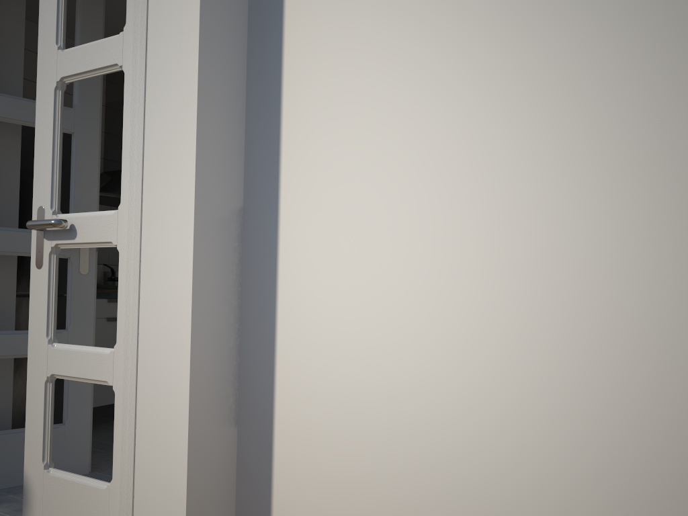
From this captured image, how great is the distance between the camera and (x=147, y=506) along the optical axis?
5.56ft

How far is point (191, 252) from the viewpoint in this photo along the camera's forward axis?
164 cm

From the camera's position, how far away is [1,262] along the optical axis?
2.65 m

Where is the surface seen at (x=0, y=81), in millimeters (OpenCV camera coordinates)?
(-1523, -885, 2638)

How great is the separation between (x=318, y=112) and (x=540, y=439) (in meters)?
1.05

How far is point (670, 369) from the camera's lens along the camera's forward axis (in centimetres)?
125

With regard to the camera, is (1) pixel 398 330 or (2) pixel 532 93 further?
(1) pixel 398 330

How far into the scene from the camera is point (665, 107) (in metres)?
1.27

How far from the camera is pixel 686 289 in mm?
1237

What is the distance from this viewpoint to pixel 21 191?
3101 millimetres

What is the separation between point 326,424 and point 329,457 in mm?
92

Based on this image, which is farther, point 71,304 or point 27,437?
point 71,304

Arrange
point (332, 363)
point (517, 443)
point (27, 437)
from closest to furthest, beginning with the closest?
point (517, 443) → point (332, 363) → point (27, 437)

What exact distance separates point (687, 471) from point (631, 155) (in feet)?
2.21

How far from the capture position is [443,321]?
4.90 ft

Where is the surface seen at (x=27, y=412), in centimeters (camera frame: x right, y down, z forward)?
(-110, 45, 207)

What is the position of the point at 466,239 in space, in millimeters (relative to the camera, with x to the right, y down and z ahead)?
(303, -103, 1472)

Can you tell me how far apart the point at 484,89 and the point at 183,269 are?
92cm

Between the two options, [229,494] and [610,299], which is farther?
[229,494]

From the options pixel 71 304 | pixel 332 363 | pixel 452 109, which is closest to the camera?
pixel 452 109

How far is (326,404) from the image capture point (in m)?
1.65

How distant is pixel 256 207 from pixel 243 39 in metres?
0.51

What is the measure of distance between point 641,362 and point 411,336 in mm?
532
